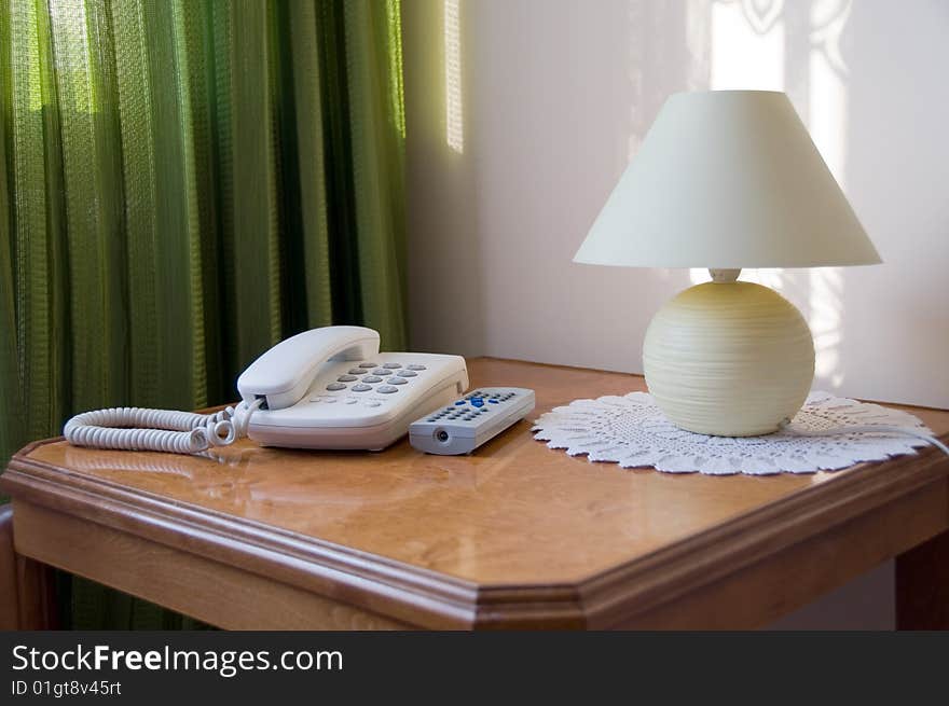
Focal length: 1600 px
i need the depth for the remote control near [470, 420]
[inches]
53.6
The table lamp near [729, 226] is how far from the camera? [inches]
50.2
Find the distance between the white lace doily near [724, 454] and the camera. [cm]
130.6
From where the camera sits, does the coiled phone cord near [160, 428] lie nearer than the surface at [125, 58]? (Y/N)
Y.
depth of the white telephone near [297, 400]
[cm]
137.6
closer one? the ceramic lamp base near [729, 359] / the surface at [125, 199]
ceramic lamp base near [729, 359]
